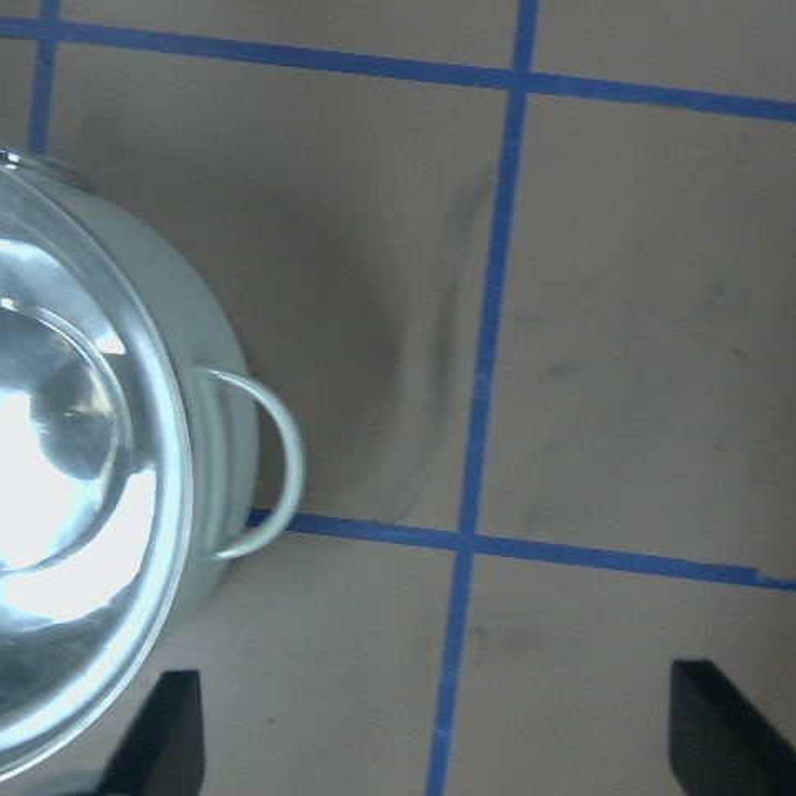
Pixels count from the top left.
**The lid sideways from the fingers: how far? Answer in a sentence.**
With respect to the gripper tips, the lateral displacement of the lid is 17.7 centimetres to the left.

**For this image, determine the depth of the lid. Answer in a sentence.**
From the viewpoint of this photo, the lid is 35.3 centimetres away.

